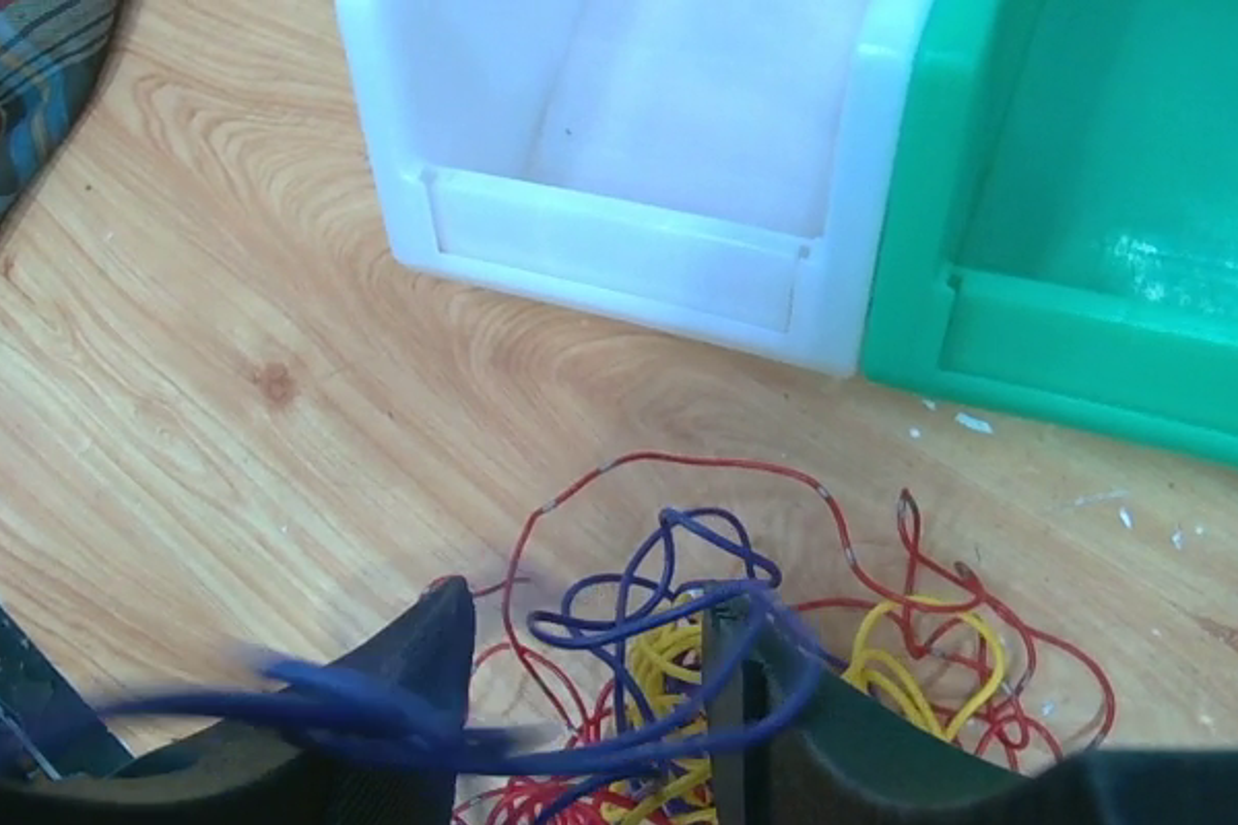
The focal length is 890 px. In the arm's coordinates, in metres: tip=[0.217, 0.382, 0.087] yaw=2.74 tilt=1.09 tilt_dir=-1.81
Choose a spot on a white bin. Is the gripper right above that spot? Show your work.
White bin: pixel (630, 149)
Spot straight below the gripper: (684, 625)
Gap right in the picture: about -0.014 m
Gap up in the picture: about 0.130 m
Picture right, in the arm's axes = (cos(yaw), sin(yaw)) = (cos(2.74), sin(2.74)) = (-0.920, 0.391)
Picture up, in the arm's axes = (-sin(yaw), cos(yaw)) = (-0.391, -0.920)
Move = gap right * picture right + gap up * picture up = -0.014 * (-0.920, 0.391) + 0.130 * (-0.391, -0.920) = (-0.038, -0.125) m
Target = tip + move = (0.217, 0.382) + (-0.038, -0.125) = (0.179, 0.257) m
Length of the move = sqrt((-0.038)^2 + (-0.125)^2) = 0.131 m
Lined up (within 0.02 m)? 0.131 >= 0.02, so no
